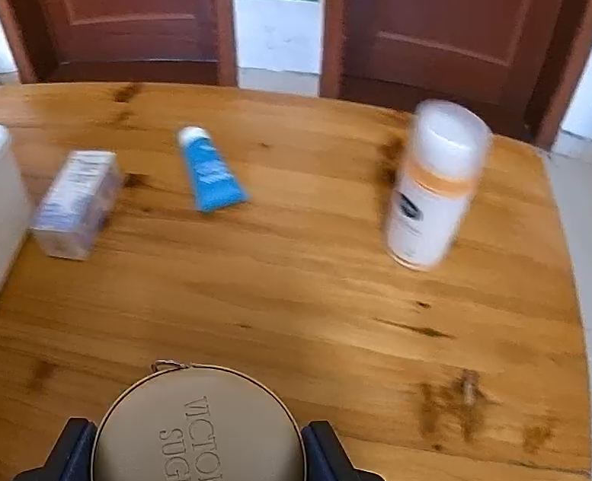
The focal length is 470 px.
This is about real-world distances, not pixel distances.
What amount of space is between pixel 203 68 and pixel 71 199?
1.590m

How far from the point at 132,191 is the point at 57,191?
6.5 centimetres

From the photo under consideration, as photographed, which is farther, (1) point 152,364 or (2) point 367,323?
(2) point 367,323

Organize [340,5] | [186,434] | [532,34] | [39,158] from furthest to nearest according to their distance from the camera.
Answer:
[532,34]
[340,5]
[39,158]
[186,434]

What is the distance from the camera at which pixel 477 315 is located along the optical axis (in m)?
0.307

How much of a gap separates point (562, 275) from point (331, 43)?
1.309m

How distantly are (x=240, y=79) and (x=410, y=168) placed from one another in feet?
4.757

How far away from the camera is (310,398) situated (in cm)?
26.2

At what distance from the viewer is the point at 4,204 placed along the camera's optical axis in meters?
0.284

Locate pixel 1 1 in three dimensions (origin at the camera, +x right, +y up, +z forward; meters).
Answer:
(-1.021, 0.959, 1.334)

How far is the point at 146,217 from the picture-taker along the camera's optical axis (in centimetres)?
34.3

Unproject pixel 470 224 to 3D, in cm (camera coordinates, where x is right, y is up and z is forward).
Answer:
(14.2, 1.6, 36.2)

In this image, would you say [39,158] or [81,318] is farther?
[39,158]

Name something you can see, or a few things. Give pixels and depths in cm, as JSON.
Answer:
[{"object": "blue tube", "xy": [210, 172], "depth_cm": 35.5}, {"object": "small box", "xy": [78, 203], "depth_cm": 30.3}, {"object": "tabletop", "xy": [268, 294], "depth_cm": 30.5}, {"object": "white bottle", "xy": [433, 189], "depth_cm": 27.2}]

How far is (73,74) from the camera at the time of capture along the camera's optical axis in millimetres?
1727

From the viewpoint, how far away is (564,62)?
53.41 inches

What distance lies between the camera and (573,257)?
1.272 metres

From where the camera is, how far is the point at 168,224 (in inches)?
13.36
